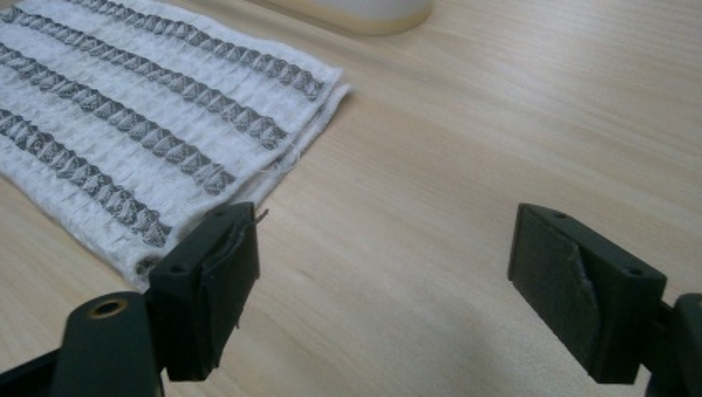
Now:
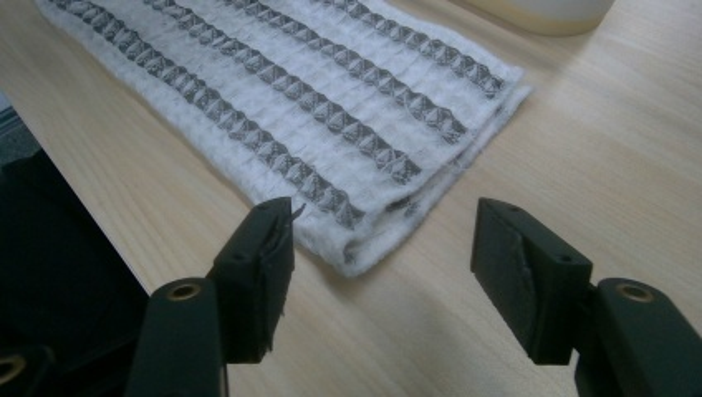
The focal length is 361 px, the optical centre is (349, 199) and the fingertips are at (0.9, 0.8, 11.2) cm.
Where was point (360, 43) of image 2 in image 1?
[197, 69]
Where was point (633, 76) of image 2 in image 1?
[452, 61]
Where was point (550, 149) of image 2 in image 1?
[369, 140]
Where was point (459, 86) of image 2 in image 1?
[284, 95]
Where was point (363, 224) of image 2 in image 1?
[169, 239]
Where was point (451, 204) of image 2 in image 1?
[272, 207]
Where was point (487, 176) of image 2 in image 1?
[308, 174]
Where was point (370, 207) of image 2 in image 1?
[178, 222]
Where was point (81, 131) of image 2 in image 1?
out of view
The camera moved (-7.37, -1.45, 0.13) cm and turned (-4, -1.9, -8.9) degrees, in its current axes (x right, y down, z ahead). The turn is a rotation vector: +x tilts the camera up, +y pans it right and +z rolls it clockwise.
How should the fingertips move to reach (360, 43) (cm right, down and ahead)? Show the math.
Same point in image 1: (197, 69)
Lens distortion: small
Corrected for the turn = (197, 69) rotated by (4, 1.9, 8.9) degrees = (231, 20)
Parallax in x = 231 - 360 = -129 px
Pixels from centre = 231 - 349 = -118 px
Depth = (focal length * move right - pixels from centre * move ahead) / parallax = (361 * (-7.37) - (-118) * 0.13) / (-129) = (-2660.57 - (-15.34)) / (-129) = -2645.23 / (-129) = 20.5 cm
Right of the camera = (x - centre x) * depth / focal length = (360 - 349) * 20.5 / 361 = 0.6 cm
Down from the camera = (y - centre y) * depth / focal length = (43 - 199) * 20.5 / 361 = -8.9 cm
From the fingertips = (right, down, depth) - fingertips = (0.6, -8.9, 20.5) - (0.9, 0.8, 11.2) = (-0.3, -9.7, 9.3) cm
Between the fingers? no
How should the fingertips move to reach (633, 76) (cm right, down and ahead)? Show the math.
Same point in image 1: (452, 61)
Lens distortion: small
Corrected for the turn = (452, 61) rotated by (4, 1.9, 8.9) degrees = (491, 49)
Parallax in x = 491 - 633 = -142 px
Pixels from centre = 491 - 349 = 142 px
Depth = (focal length * move right - pixels from centre * move ahead) / parallax = (361 * (-7.37) - 142 * 0.13) / (-142) = (-2660.57 - 18.46) / (-142) = -2679.03 / (-142) = 18.9 cm
Right of the camera ≈ 15.1 cm
Down from the camera ≈ -6.5 cm
From the fingertips = (right, down, depth) - fingertips = (15.1, -6.5, 18.9) - (0.9, 0.8, 11.2) = (14.2, -7.3, 7.7) cm
Between the fingers? no
